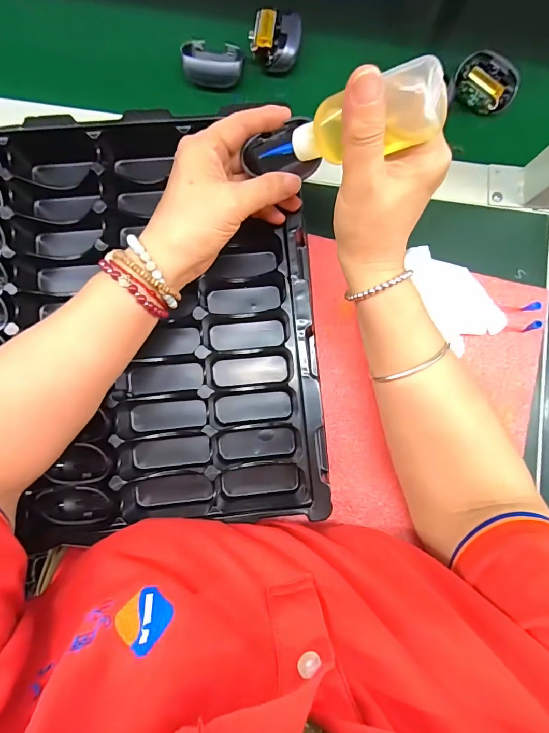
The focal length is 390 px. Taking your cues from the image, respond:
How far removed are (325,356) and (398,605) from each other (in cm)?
19.1

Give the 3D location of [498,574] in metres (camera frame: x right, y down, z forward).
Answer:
(0.127, 0.118, 0.220)

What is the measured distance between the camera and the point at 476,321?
1.112 feet

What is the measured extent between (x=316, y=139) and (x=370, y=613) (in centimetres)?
26.8

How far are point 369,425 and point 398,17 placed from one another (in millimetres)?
637

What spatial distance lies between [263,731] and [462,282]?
33.3cm

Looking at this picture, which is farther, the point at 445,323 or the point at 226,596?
the point at 445,323

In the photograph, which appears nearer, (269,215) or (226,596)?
(226,596)

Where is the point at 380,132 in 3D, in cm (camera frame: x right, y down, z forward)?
(5.5, -12.0, 19.9)

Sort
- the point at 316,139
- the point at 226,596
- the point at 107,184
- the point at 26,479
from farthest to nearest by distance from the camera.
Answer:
the point at 107,184
the point at 26,479
the point at 316,139
the point at 226,596

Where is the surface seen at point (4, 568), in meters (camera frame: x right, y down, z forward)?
(-0.137, 0.103, 0.197)

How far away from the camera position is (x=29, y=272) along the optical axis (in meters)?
0.33

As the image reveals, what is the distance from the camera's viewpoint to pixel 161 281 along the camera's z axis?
0.26 meters

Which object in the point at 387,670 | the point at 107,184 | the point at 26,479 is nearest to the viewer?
the point at 387,670

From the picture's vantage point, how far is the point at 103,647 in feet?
0.55

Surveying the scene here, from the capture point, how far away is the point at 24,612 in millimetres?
213

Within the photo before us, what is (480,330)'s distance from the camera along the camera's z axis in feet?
1.11

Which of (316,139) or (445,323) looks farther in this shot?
(445,323)

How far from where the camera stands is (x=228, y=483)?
0.33 meters

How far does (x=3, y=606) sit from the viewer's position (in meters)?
0.19

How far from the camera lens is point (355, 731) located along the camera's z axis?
0.15m

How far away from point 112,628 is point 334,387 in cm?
22.9

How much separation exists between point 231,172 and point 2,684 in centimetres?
30.3
